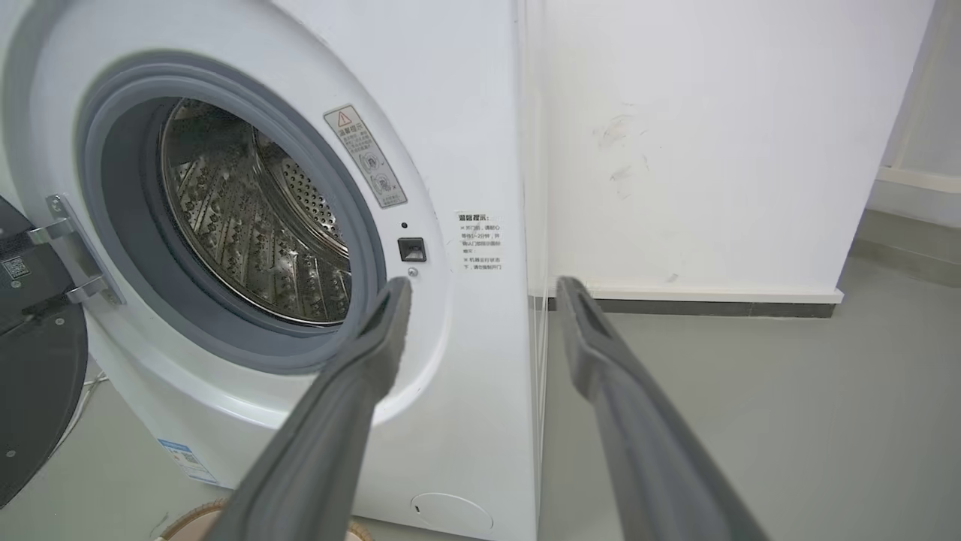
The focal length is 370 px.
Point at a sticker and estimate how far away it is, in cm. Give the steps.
Position in the image: (345, 122)
Opposite edges: (337, 110), (397, 204)
Span in the image = √((397 − 337)² + (204 − 110)²) = 112 px
Actual span ≈ 8.2 cm
Distance from the camera = focal length × actual span / span in the image = 370 × 8.2 / 112 = 27.1 cm
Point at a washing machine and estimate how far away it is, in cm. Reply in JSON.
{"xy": [165, 177], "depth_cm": 45.6}
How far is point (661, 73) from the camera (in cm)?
71.2
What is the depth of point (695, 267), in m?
0.888
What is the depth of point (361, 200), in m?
0.312
